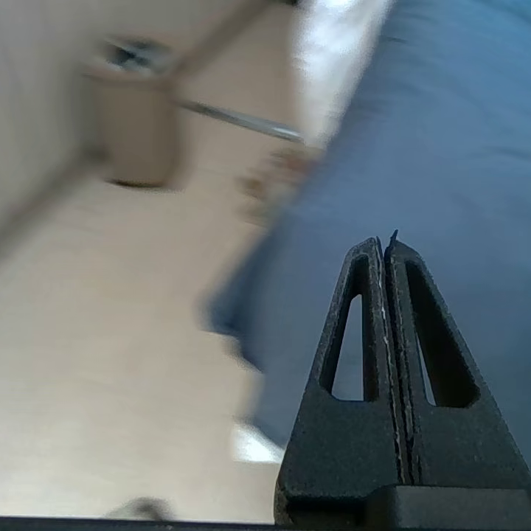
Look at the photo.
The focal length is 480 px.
The width across the tan bin works out to 14 centimetres.
Measured along its longest side, the tan bin is about 29 centimetres.
